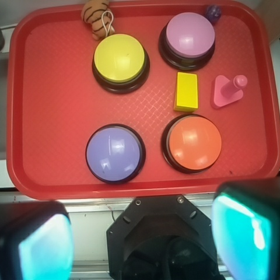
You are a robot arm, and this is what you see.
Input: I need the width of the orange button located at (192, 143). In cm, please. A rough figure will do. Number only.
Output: 7
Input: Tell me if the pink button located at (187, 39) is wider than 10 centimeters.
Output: nope
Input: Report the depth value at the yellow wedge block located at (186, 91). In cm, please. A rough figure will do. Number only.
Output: 27
